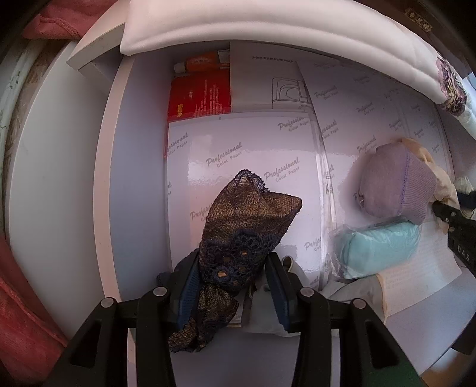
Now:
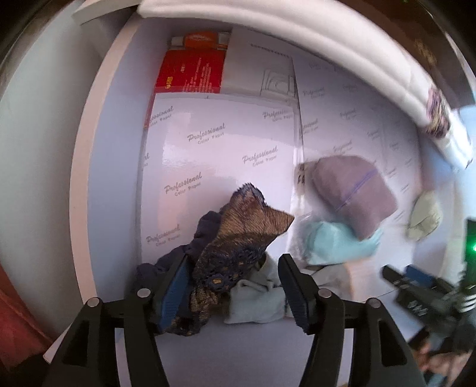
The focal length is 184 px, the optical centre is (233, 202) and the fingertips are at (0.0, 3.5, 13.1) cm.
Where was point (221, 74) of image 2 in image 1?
[230, 93]
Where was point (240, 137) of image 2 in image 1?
[259, 153]
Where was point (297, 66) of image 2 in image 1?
[303, 69]
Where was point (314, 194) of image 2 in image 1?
[345, 204]
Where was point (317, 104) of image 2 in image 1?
[332, 104]
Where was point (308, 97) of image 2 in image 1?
[321, 99]
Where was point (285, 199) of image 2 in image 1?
[314, 213]
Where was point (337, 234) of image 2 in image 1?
[373, 242]
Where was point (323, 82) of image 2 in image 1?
[333, 79]
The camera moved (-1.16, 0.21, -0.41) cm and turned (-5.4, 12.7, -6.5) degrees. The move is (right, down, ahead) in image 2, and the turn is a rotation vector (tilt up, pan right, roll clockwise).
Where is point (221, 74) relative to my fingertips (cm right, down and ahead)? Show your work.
In image 1: (230, 93)
Lens distortion: too large to triangulate
Estimated depth ≈ 14.3 cm
Right of the camera ≈ -1.1 cm
Down from the camera ≈ -12.1 cm
Offset = (right, down, depth) − fingertips = (-1.1, -12.1, 14.3) − (0.0, 3.5, 13.1) = (-1.1, -15.6, 1.2) cm
Between the fingers? no
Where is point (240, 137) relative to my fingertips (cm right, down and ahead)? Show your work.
In image 1: (259, 153)
Lens distortion: small
With the camera's turn undone = (259, 153) rotated by (5.4, -12.7, 6.5) degrees = (225, 136)
Disparity in x = 225 − 240 = -15 px
Pixels from centre = 225 − 233 = -8 px
Depth = (focal length × move right − pixels from centre × move ahead) / disparity = (184 × (-1.16) − (-8) × (-0.41)) / (-15) = (-213.44 − 3.28) / (-15) = -216.72 / (-15) = 14.4 cm
Right of the camera ≈ 0.6 cm
Down from the camera ≈ -5.3 cm
Offset = (right, down, depth) − fingertips = (0.6, -5.3, 14.4) − (0.0, 3.5, 13.1) = (0.6, -8.8, 1.3) cm
Between the fingers? no
